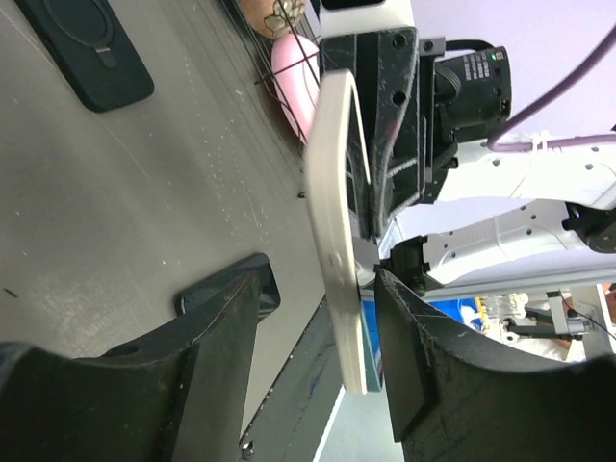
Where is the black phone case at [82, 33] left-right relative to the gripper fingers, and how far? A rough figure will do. 19 cm left or so.
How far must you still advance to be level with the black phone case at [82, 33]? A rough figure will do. About 23 cm along the axis.
